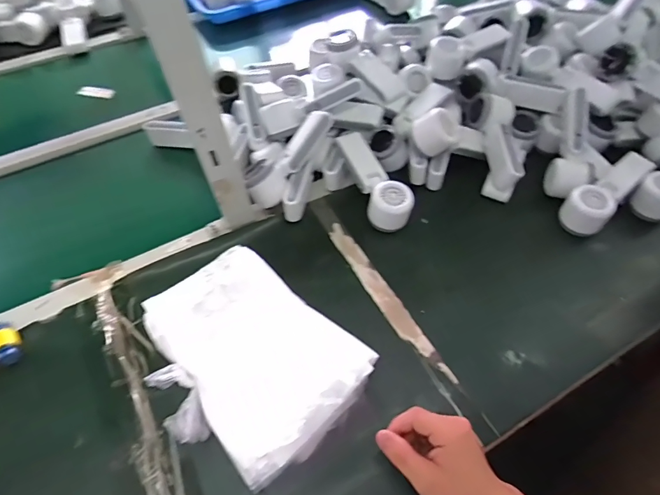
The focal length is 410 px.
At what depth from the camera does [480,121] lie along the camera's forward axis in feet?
2.122

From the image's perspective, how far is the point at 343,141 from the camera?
627 mm

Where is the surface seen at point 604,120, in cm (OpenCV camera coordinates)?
(44.1, -20.5, 64.1)

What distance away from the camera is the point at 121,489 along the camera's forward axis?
1.406ft

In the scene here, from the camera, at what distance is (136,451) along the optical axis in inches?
17.59

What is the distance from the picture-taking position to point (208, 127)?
0.472 metres

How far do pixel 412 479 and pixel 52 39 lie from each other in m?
1.139

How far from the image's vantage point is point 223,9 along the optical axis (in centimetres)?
98.8

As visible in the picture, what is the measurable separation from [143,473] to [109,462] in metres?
0.041

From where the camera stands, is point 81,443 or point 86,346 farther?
point 86,346

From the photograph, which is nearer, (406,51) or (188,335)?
(188,335)

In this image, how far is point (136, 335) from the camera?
20.32 inches

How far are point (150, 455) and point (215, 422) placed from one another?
0.293 feet

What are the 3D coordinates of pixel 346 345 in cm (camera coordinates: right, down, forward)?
(2.0, 11.0, 46.2)

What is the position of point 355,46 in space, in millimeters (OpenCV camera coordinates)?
(44, -342, 699)

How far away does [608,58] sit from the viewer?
1.947 ft

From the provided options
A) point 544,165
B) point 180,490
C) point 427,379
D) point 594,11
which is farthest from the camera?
point 594,11

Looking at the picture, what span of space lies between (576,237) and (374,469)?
433mm

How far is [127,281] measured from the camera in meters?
0.562

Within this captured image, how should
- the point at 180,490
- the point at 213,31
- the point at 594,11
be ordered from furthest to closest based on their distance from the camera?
the point at 213,31
the point at 594,11
the point at 180,490

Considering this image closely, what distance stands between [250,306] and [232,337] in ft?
0.135

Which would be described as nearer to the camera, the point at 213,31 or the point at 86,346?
the point at 86,346

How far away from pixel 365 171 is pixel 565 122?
31.5 cm
